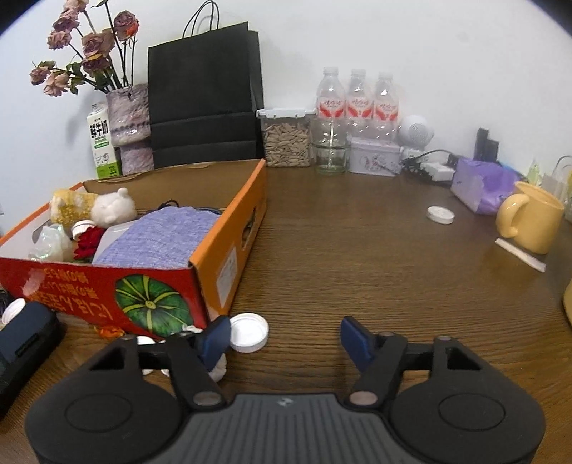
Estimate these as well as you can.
Prompt: Is the distance from the camera to the box at (x=222, y=250) smaller than the distance from the camera to the surface at (x=263, y=248)? Yes or no?
Response: Yes

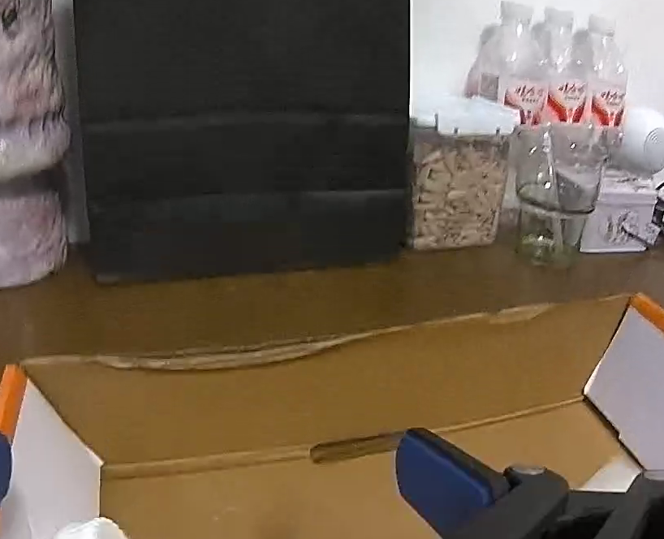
Prompt: Is the distance from the camera to the surface at (x=521, y=60) smaller than the distance from the camera to the matte black paper bag at (x=243, y=66)? Yes or no?
Response: No

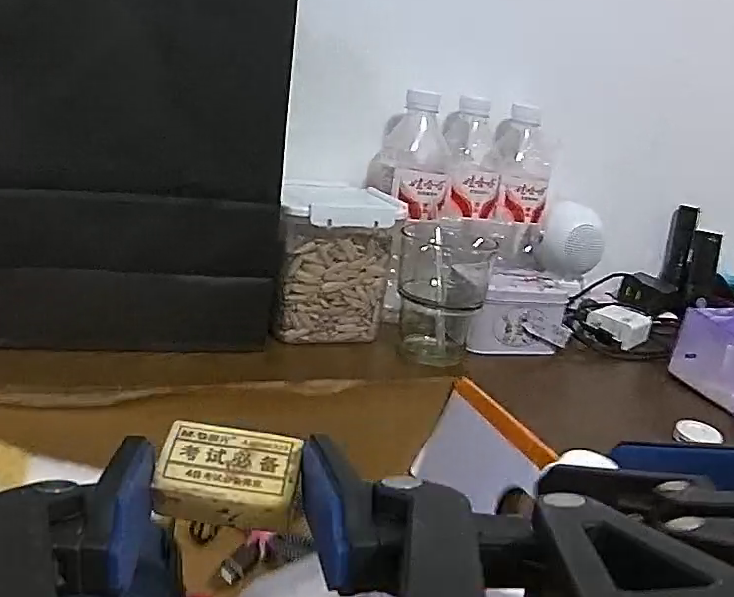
Prompt: Is the distance from the camera to the open cardboard box at (x=486, y=411) smaller than the distance from the camera to the surface at (x=270, y=19)? Yes or no?
Response: Yes

